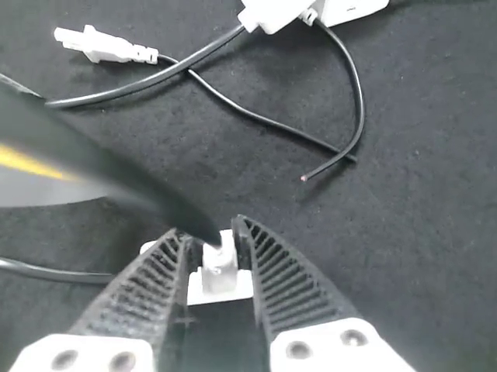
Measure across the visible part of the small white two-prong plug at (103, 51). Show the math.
Real size ≈ 1.6 cm
Edges: (100, 61), (110, 35)
Size in pixels = √((110 − 100)² + (61 − 35)²) = 28 px
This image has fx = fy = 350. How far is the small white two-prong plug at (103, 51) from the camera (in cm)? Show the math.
Depth = focal length × real size / size in pixels = 350 × 1.6 / 28 = 20.0 cm
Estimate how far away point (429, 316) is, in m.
0.162
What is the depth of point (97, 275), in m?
0.166
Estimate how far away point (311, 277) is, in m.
0.097
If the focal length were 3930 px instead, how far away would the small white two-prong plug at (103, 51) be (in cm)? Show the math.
Depth = focal length × real size / size in pixels = 3930 × 1.6 / 28 = 224.6 cm
